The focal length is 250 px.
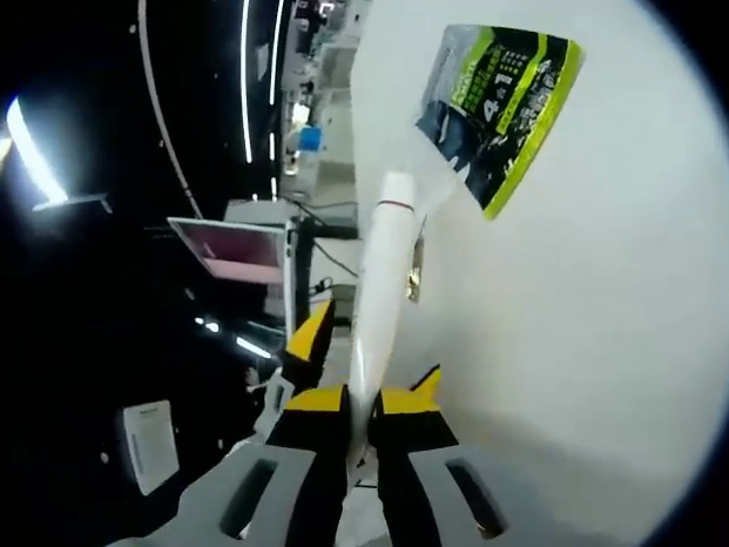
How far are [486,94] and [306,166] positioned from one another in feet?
10.489

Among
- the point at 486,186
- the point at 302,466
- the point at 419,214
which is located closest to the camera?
the point at 302,466

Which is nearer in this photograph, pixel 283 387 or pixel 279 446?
pixel 279 446

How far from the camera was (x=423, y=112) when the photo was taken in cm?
20.2

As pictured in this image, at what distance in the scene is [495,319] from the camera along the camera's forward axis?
0.124 metres

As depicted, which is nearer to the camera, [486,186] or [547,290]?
[547,290]

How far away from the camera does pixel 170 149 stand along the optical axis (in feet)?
6.953

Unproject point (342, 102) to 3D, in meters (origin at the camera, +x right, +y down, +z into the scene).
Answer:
(-0.197, -1.531, 1.849)

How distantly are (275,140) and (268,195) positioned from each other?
1.118m

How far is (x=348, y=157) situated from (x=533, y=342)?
285.5cm

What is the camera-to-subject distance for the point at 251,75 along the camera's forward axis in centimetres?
309.6

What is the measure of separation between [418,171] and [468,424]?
0.716 ft

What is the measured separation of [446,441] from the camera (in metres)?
0.064

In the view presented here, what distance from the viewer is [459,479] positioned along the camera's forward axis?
0.161 ft

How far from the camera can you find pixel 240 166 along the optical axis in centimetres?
409.8

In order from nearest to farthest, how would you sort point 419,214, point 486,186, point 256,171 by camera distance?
point 486,186
point 419,214
point 256,171

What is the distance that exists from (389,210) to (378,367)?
0.070m

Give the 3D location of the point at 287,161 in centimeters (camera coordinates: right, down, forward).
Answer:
(-148.7, -216.6, 430.5)

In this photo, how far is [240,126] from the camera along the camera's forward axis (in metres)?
3.687

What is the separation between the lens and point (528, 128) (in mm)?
90

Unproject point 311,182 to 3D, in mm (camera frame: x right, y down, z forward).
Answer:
(-701, -1214, 3120)

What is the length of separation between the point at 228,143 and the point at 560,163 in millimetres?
4929

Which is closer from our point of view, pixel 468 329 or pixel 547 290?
pixel 547 290
